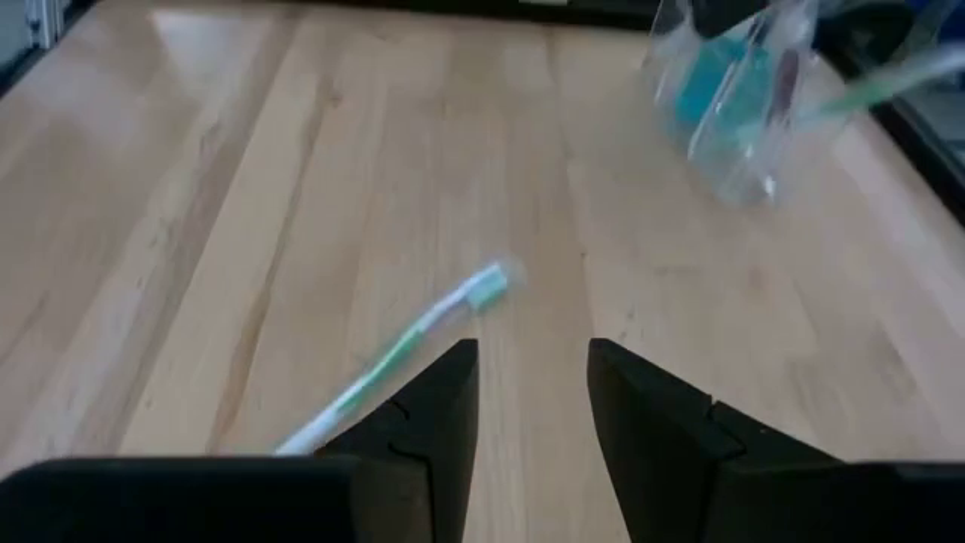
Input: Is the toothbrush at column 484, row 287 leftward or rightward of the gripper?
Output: Left, I think.
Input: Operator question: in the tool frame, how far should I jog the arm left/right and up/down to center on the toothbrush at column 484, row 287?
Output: It's 12 millimetres to the left and 51 millimetres down in the gripper's frame.
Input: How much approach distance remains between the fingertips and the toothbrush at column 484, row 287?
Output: It's 168 millimetres.
